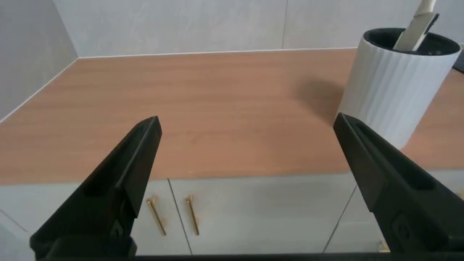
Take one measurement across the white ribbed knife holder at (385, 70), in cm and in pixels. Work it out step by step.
Physical size ≈ 14.9 cm
Edges: (356, 53), (432, 98)
Size in pixels = √((432 - 356)² + (98 - 53)²) = 88 px
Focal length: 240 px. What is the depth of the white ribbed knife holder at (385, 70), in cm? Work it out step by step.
Depth = focal length · physical size / size in pixels = 240 · 14.9 / 88 = 40.6 cm
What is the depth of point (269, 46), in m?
0.909
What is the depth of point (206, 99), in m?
0.639
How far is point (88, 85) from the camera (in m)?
0.726
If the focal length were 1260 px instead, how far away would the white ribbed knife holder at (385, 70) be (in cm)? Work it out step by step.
Depth = focal length · physical size / size in pixels = 1260 · 14.9 / 88 = 213.3 cm
